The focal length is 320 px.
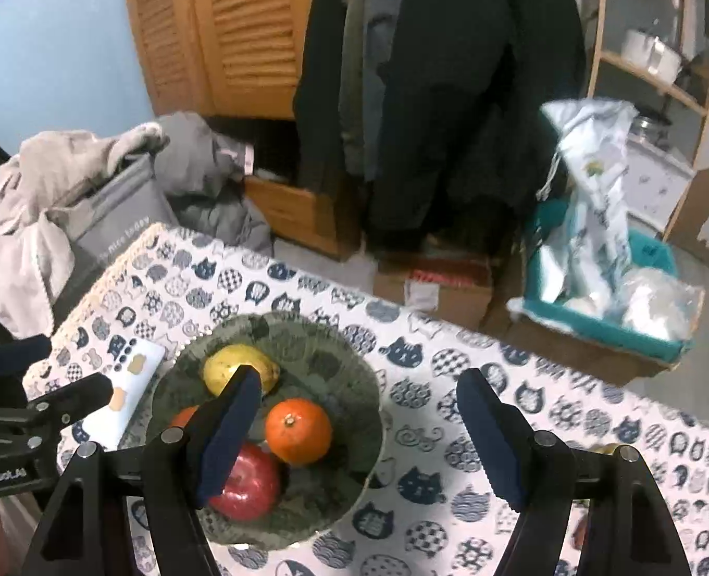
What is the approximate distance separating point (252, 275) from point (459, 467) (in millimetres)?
344

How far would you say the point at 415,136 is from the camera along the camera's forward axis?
429 mm

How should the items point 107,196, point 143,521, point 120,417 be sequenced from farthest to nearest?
point 107,196
point 120,417
point 143,521

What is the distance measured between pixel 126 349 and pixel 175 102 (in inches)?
33.15

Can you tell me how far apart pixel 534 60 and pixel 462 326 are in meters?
0.581

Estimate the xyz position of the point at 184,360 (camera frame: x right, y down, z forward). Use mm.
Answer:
(-191, 81, 319)

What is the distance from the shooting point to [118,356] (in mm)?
352

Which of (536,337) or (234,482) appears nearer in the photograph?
(234,482)

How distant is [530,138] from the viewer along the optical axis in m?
0.405

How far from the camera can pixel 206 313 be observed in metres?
0.402

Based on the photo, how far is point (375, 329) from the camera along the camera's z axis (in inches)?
14.28

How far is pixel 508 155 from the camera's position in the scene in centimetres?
45.6

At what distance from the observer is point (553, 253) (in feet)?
1.601

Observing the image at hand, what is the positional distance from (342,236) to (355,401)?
61.5cm

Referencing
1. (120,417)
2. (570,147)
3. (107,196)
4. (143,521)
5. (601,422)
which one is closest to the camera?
(143,521)

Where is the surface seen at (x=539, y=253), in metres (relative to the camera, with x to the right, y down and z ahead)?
(0.295, -0.055, 0.452)

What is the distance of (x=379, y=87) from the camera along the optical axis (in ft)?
1.384

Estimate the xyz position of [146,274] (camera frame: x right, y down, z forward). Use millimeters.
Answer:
(-331, -23, 436)

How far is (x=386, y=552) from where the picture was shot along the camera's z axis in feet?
0.664

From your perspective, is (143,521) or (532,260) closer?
(143,521)

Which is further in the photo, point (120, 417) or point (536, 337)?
point (536, 337)

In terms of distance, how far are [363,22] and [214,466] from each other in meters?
0.528

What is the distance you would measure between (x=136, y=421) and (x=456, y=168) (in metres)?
0.635
